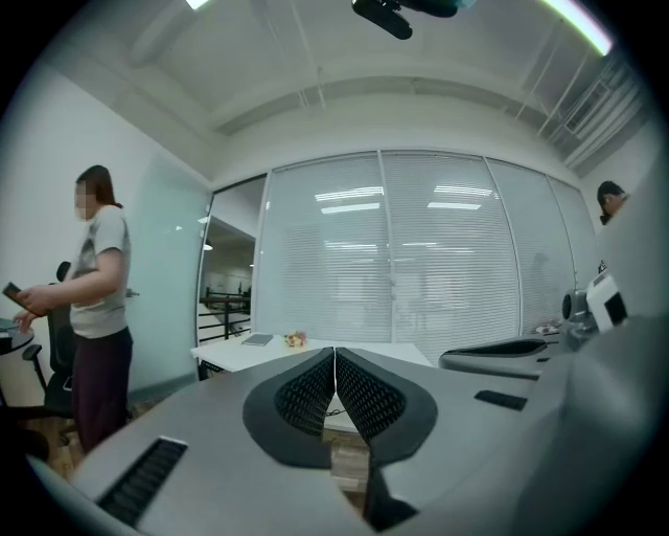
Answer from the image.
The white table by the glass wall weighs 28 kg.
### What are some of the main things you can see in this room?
People, a table, an office chair, window blinds, ceiling lights, gripper

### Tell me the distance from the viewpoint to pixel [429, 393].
1.8 in.

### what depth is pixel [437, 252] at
40.5 in.

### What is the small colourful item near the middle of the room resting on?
The white table

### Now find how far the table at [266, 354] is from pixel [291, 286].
22.8 in.

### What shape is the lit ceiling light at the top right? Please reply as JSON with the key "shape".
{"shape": "long thin bar"}

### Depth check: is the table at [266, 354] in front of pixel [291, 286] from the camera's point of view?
Yes.

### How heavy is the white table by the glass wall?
The white table by the glass wall weighs 28 kg.

